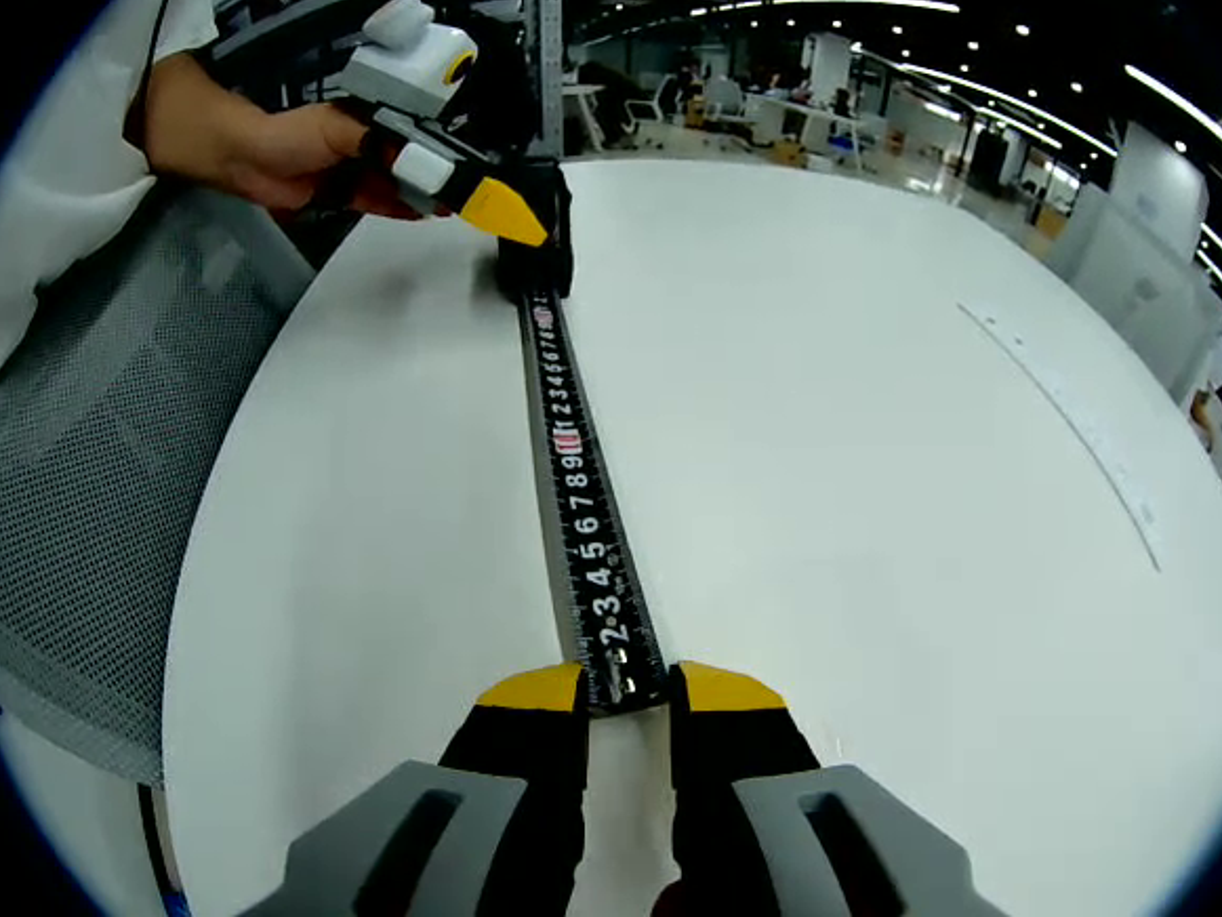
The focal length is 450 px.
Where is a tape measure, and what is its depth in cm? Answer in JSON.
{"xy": [596, 589], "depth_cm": 12.7}
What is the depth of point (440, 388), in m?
0.212
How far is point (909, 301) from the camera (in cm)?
30.5
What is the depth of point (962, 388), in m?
0.235
